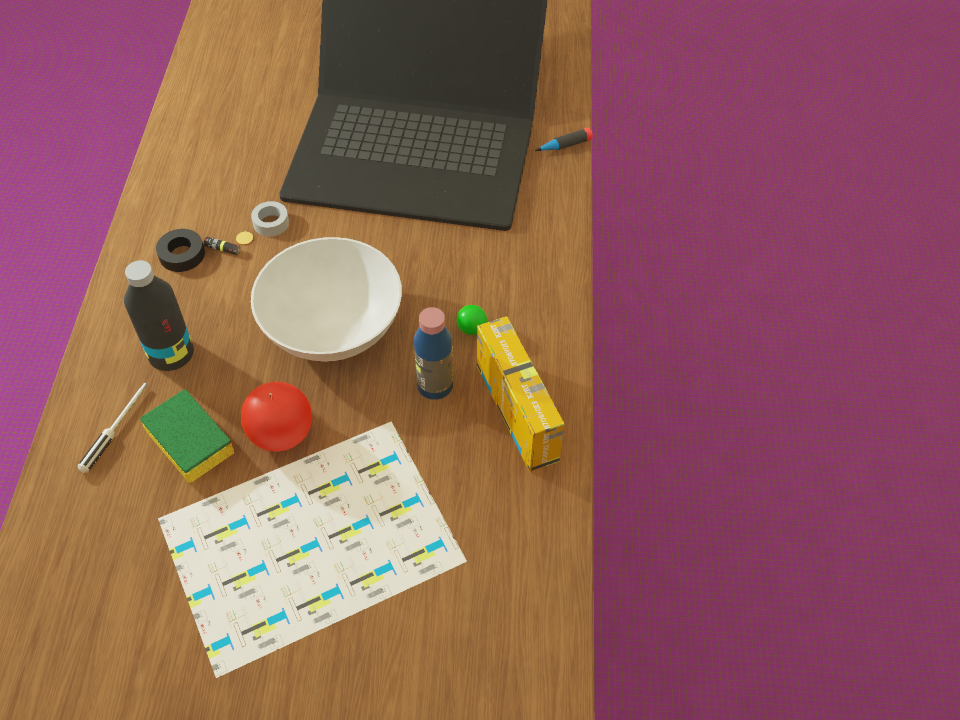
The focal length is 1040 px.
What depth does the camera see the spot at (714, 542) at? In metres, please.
Somewhere near 2.00 m.
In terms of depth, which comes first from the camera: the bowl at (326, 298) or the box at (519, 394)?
The box is the nearer one.
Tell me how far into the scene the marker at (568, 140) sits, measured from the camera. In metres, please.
That's 1.57 m.
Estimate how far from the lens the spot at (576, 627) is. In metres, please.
The spot at (576, 627) sits about 1.14 m away.
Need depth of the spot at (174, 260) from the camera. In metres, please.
It's about 1.42 m away.
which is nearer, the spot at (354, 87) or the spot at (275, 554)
The spot at (275, 554) is closer to the camera.
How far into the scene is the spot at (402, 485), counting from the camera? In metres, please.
Its depth is about 1.24 m.
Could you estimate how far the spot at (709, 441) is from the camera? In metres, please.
It's 2.13 m away.
